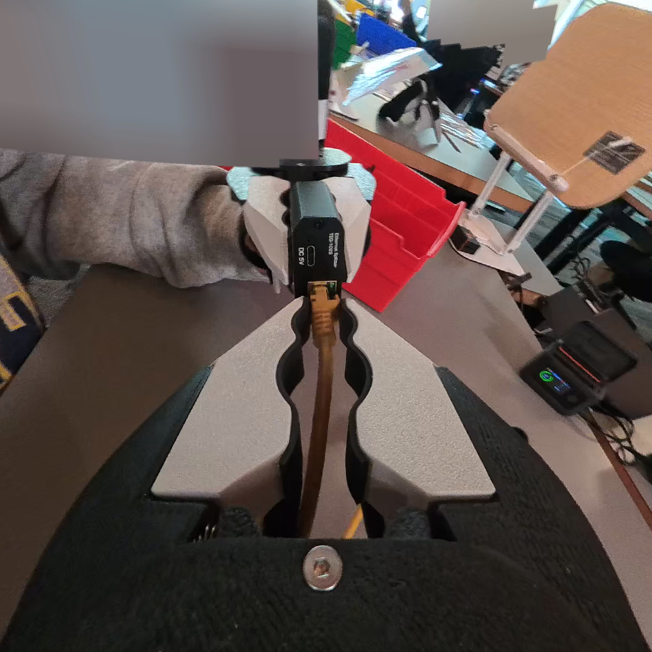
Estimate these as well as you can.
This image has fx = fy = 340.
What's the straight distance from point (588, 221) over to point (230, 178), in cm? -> about 380.2 cm
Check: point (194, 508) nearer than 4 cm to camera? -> no
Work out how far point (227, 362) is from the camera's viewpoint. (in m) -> about 0.098 m
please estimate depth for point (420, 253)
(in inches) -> about 21.4 in
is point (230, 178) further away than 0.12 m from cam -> yes
